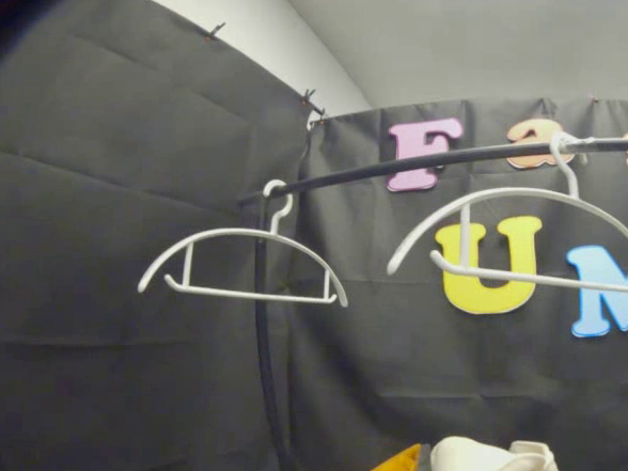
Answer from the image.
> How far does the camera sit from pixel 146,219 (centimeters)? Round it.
83 cm from the camera.
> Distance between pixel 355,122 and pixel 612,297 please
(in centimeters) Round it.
That's roughly 126 cm.
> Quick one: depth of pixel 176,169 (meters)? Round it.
Its depth is about 0.93 m.
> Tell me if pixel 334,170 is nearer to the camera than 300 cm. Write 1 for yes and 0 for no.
1
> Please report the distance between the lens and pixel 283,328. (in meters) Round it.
The depth is 1.08 m.
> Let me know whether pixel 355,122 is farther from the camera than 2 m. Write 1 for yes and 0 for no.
0
